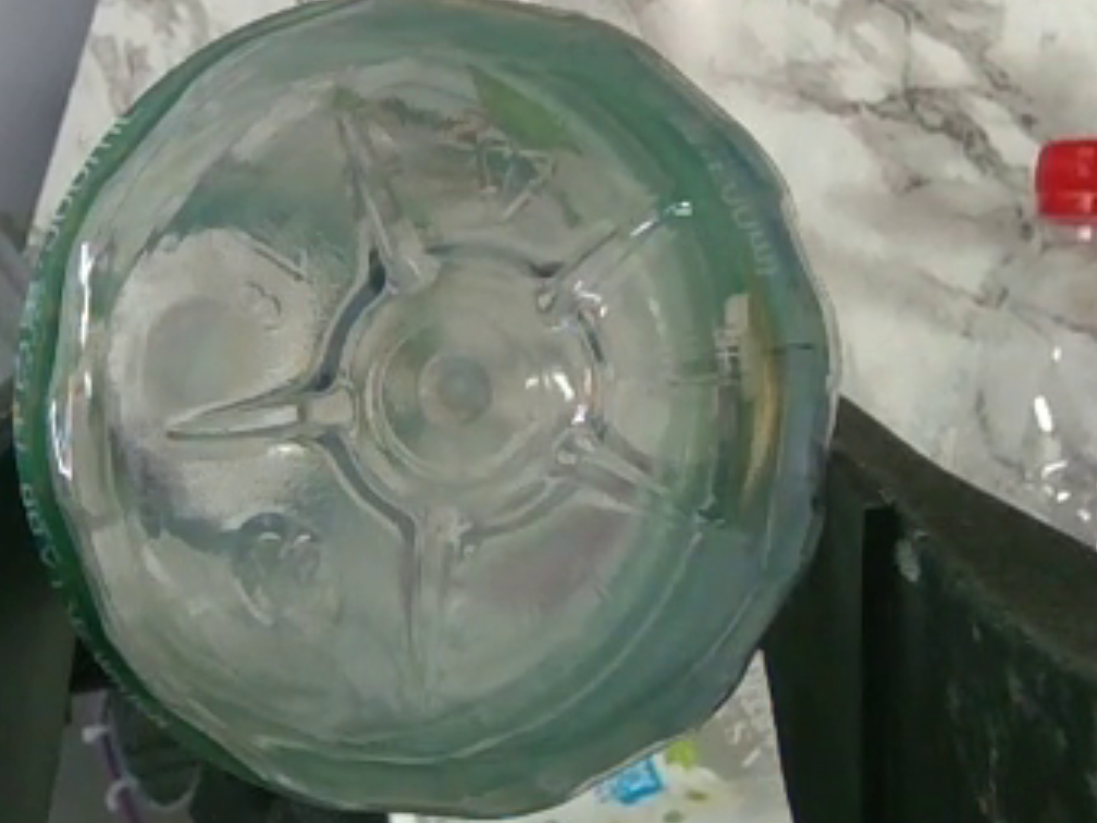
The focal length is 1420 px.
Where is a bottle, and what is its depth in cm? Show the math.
Position in the image: (419, 429)
Opposite edges: (22, 344), (820, 461)
Size in the image = sqrt((820 - 22)^2 + (461 - 344)^2) = 807 px
Actual size ≈ 6.1 cm
Depth = focal length * actual size / size in the image = 1420 * 6.1 / 807 = 10.7 cm
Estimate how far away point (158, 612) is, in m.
0.103
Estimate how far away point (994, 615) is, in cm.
7.9
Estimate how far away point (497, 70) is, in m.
0.108
